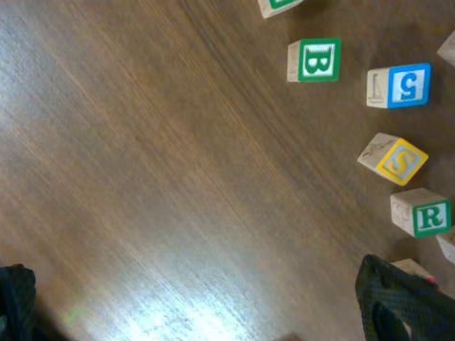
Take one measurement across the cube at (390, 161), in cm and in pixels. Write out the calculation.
True size ≈ 3.2 cm
Edge pixels: (382, 175), (404, 140)
Size in pixels = sqrt((404 - 382)^2 + (175 - 140)^2) = 41 px
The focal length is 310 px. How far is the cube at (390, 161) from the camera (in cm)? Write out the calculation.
Distance = focal length * true size / size in pixels = 310 * 3.2 / 41 = 24.2 cm
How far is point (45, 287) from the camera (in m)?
0.328
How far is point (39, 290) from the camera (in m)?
0.330
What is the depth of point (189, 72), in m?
0.264
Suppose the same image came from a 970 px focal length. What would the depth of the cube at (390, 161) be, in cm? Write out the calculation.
Distance = focal length * true size / size in pixels = 970 * 3.2 / 41 = 75.7 cm
